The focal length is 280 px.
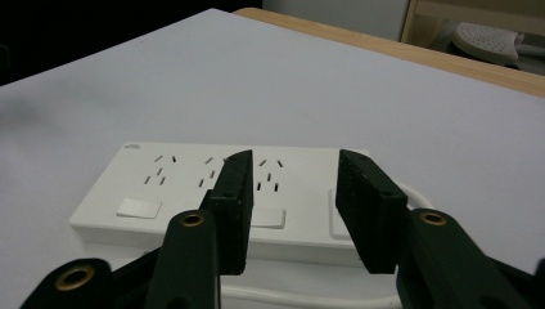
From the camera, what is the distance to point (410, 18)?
1224 millimetres

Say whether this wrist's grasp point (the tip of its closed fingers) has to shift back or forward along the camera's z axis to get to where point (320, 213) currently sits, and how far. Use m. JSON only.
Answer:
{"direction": "forward", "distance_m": 0.068}

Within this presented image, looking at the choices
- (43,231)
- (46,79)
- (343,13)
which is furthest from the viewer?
(343,13)

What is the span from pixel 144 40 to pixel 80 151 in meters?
0.276

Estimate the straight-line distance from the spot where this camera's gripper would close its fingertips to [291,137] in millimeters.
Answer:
162

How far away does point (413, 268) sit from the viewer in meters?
0.068

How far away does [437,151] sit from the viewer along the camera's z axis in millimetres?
247

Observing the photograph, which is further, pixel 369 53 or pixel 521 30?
pixel 521 30

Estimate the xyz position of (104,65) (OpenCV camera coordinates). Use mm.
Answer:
(-250, -133, 416)

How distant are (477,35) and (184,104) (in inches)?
68.90

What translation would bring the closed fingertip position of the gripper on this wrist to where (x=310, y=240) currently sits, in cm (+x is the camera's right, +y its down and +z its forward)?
(1.4, 4.5, 5.6)

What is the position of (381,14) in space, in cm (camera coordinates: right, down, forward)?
(49.7, -63.5, 126.6)

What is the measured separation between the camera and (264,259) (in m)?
0.185

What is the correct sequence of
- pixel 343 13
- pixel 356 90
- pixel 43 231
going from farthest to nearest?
pixel 343 13, pixel 356 90, pixel 43 231

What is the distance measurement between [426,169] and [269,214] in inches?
5.61

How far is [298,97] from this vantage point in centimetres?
32.1

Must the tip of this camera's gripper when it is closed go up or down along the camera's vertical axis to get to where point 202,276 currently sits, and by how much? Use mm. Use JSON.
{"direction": "down", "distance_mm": 17}

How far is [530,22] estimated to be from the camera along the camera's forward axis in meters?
1.004

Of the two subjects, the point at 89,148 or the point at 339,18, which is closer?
the point at 89,148

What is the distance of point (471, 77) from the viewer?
35.4cm

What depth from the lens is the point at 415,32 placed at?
134.8 cm

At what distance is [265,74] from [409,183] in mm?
223

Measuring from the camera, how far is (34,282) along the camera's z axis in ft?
0.606

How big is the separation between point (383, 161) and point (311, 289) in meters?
0.127

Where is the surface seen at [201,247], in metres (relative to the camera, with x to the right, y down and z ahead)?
(-0.016, 0.021, 0.061)

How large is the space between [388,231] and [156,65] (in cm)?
41.2
